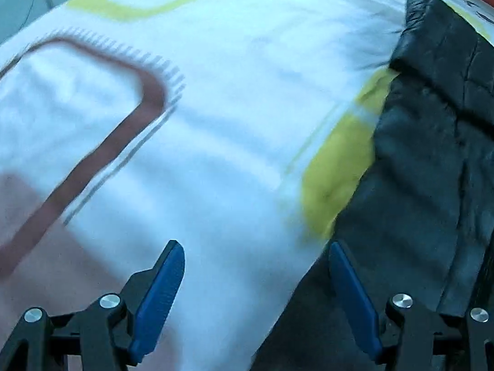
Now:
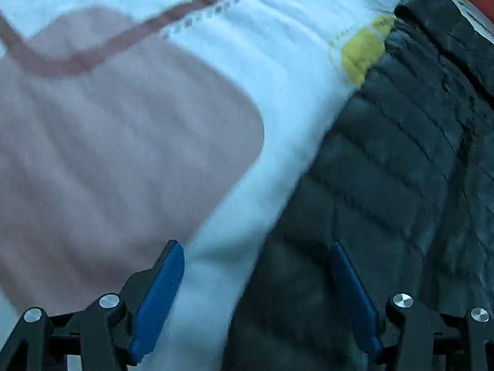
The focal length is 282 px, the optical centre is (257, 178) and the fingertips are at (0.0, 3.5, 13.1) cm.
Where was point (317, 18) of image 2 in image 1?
[267, 126]
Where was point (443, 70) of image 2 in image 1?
[462, 153]
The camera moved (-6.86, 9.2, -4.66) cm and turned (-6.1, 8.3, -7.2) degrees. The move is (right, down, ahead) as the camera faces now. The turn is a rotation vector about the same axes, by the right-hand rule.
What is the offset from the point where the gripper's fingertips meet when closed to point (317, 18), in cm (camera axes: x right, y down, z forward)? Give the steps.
Same point in image 1: (267, 126)
Lens distortion: too large to triangulate
Depth ≈ 22.2 cm
Right of the camera ≈ 5.4 cm
Down from the camera ≈ -14.5 cm
Offset = (right, down, depth) − fingertips = (5.4, -14.5, 22.2) − (0.0, 3.5, 13.1) = (5.4, -18.0, 9.1) cm
Between the fingers? no
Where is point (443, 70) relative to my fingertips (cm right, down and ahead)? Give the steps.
Same point in image 1: (462, 153)
Lens distortion: too large to triangulate
Depth ≈ 22.4 cm
Right of the camera ≈ 18.9 cm
Down from the camera ≈ -11.0 cm
Offset = (right, down, depth) − fingertips = (18.9, -11.0, 22.4) − (0.0, 3.5, 13.1) = (18.9, -14.5, 9.3) cm
Between the fingers? no
